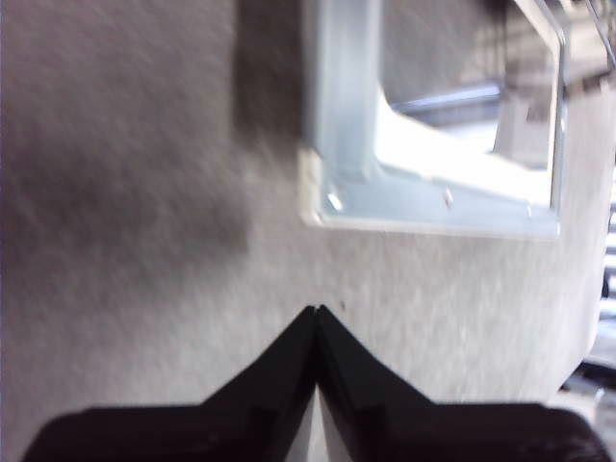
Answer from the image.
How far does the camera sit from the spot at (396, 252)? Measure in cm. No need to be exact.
Looks like 25 cm.
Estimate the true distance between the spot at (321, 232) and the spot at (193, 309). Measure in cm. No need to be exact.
Close to 7 cm.
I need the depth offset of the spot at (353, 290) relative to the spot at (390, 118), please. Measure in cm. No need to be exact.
The gap is 7 cm.
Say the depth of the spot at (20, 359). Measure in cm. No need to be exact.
Its depth is about 11 cm.
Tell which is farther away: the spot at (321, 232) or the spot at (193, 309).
The spot at (321, 232), it's more distant.
